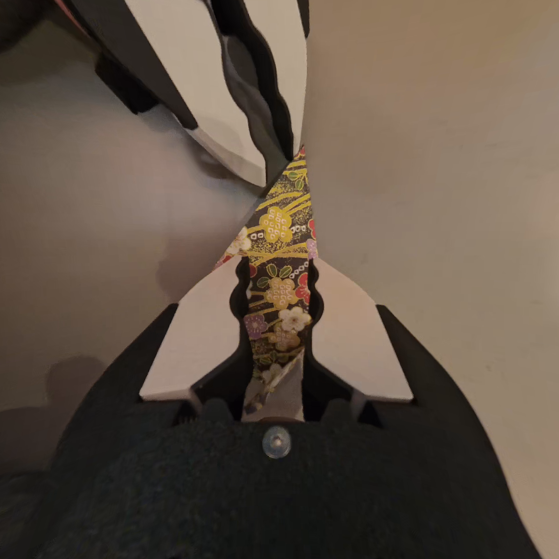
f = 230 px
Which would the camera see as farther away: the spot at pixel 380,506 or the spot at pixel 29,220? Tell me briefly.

the spot at pixel 29,220

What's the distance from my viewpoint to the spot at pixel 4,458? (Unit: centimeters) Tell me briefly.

The camera is 18.3 cm from the spot at pixel 4,458.

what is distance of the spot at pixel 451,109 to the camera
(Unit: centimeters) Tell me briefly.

Roughly 15.8 cm.

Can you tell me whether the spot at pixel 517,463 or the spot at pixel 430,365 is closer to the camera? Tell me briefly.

It looks like the spot at pixel 430,365 is nearer.

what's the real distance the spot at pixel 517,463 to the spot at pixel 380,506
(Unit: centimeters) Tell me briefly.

Somewhere around 23.0 cm.

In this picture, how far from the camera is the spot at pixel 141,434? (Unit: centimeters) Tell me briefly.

I'd estimate 5.3 cm.

